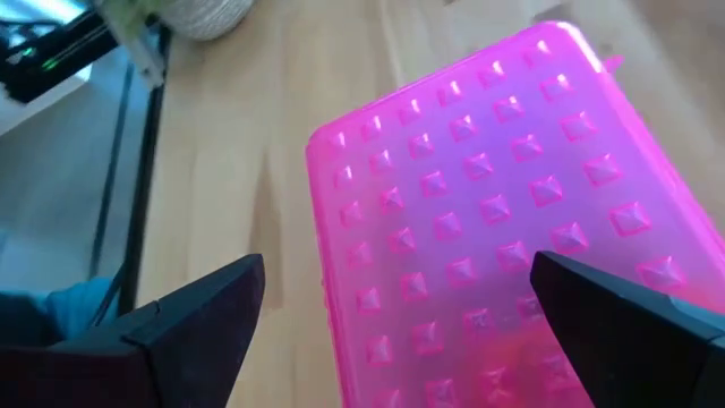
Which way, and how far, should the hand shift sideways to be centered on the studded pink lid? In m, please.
Probably 0.037 m right.
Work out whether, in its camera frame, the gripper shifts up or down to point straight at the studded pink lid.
Looks like up.
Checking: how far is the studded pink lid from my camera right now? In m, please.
Approximately 0.133 m.
